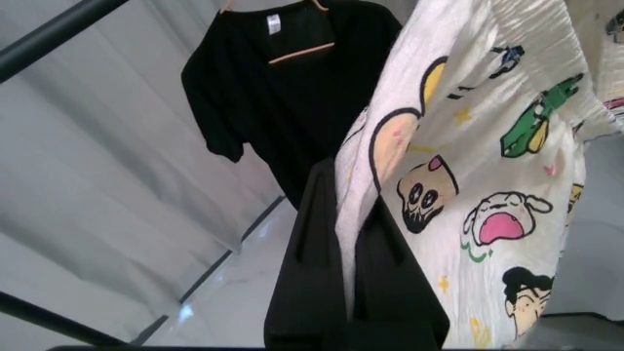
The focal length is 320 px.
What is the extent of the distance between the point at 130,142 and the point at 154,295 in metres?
0.696

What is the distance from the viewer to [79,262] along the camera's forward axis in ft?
3.951

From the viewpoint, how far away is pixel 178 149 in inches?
52.05

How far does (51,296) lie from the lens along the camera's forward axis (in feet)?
3.864

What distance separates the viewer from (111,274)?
4.242 ft

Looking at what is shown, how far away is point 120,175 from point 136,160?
0.277 feet

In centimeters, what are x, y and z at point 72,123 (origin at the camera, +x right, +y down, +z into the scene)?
(-81.8, -18.3, 107.1)

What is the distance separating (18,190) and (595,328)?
1650mm

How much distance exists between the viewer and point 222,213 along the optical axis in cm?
153.3

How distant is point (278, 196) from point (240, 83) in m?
1.125

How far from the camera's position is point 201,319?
4.667ft

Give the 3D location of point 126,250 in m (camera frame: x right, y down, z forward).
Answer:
(-0.781, 0.310, 1.327)

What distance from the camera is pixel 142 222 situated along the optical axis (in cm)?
133.2

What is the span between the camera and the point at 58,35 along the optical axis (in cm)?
39.2

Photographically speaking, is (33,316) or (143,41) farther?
(143,41)

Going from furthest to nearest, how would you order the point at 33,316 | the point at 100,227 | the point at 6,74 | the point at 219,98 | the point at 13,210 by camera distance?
the point at 100,227, the point at 13,210, the point at 219,98, the point at 33,316, the point at 6,74

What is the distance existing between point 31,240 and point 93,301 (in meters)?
0.356

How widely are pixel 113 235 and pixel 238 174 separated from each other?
578 mm

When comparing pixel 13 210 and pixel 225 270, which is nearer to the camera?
pixel 13 210

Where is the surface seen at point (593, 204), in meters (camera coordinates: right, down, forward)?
(0.919, 0.090, 1.023)

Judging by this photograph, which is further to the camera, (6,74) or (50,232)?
(50,232)

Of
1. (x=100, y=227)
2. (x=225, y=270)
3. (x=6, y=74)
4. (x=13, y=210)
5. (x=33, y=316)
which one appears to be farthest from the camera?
(x=225, y=270)

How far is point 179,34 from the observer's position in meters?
1.181
